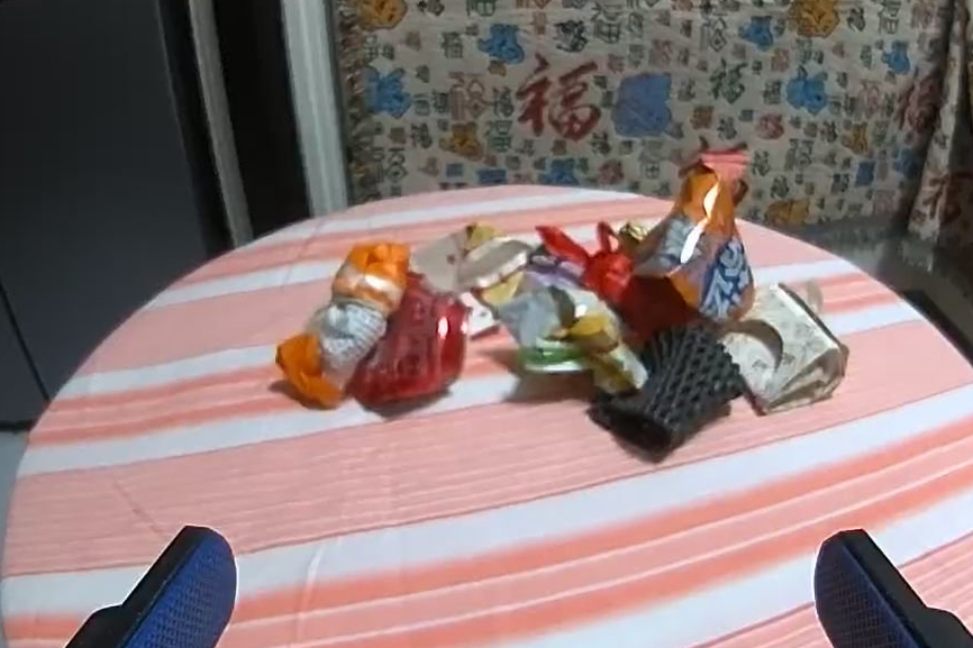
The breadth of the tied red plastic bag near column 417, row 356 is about 50 millimeters.
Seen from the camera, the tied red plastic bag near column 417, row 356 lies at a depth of 406 millimeters.
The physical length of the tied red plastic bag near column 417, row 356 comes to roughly 74 millimeters.
